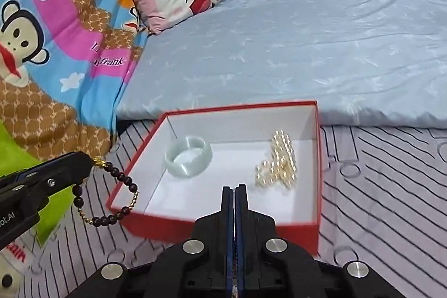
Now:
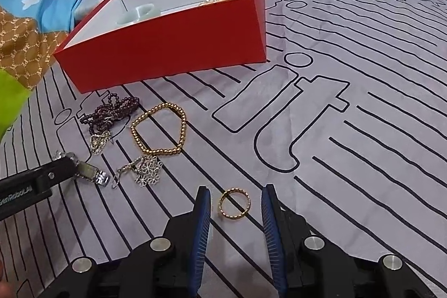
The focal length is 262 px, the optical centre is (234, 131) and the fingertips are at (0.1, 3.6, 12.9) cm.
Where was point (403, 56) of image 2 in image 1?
[436, 250]
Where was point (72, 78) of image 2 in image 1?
[124, 225]
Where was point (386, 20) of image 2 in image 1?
[430, 197]
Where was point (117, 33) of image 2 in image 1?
[173, 221]
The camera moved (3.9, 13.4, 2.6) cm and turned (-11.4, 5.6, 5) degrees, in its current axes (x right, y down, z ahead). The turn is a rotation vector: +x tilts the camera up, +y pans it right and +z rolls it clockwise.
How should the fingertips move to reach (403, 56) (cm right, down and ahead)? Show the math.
Same point in image 1: (436, 250)
Lens distortion: too large to triangulate
Estimated depth ≈ 20.0 cm
Right of the camera ≈ 15.8 cm
Down from the camera ≈ -7.0 cm
From the fingertips = (right, down, depth) - fingertips = (15.8, -7.0, 20.0) - (0.1, 3.6, 12.9) = (15.7, -10.6, 7.1) cm
If I closed now, would that point be between the fingertips? no
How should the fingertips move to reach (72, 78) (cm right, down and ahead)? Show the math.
Same point in image 1: (124, 225)
Lens distortion: too large to triangulate
Estimated depth ≈ 26.1 cm
Right of the camera ≈ -19.2 cm
Down from the camera ≈ -6.2 cm
From the fingertips = (right, down, depth) - fingertips = (-19.2, -6.2, 26.1) - (0.1, 3.6, 12.9) = (-19.3, -9.8, 13.2) cm
If I closed now, would that point be between the fingertips? no
